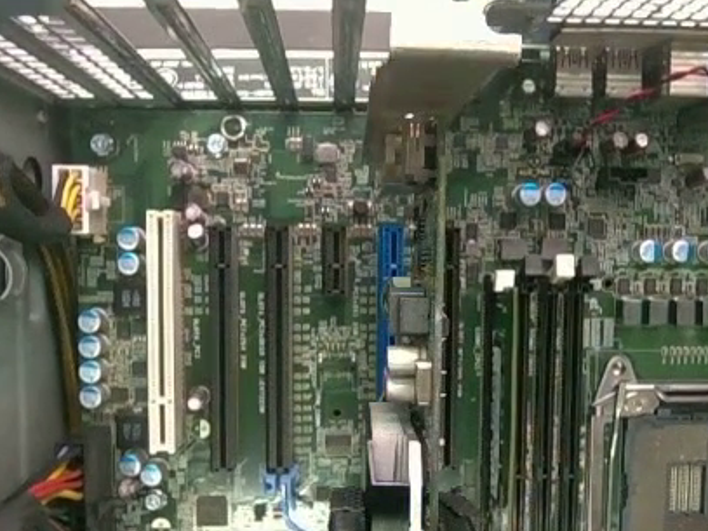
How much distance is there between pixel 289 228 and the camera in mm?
254

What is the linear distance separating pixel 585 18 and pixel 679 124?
2.73 inches

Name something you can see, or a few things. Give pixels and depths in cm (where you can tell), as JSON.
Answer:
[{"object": "gpu", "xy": [395, 474]}, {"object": "green motherboard", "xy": [336, 221], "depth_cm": 25.5}]

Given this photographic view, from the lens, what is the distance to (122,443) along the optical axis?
9.86 inches

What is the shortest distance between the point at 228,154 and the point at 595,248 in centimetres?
14.1

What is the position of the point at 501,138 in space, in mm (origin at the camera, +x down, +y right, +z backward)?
(-47, 55, -255)

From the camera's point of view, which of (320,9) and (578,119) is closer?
(320,9)

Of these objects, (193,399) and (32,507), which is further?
(193,399)

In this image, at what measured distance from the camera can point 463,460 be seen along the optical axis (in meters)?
0.256

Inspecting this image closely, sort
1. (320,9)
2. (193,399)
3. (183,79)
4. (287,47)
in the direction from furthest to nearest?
(193,399), (183,79), (287,47), (320,9)

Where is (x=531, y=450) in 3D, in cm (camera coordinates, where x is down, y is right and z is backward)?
(7.0, 6.7, -25.6)

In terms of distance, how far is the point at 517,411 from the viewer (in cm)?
25.5

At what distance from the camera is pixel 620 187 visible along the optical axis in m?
0.257

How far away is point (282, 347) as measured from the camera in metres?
0.253

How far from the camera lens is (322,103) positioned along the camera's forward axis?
0.248 m

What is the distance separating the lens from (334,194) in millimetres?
255

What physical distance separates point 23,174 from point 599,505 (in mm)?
234

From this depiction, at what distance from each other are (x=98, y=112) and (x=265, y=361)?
10.9 centimetres
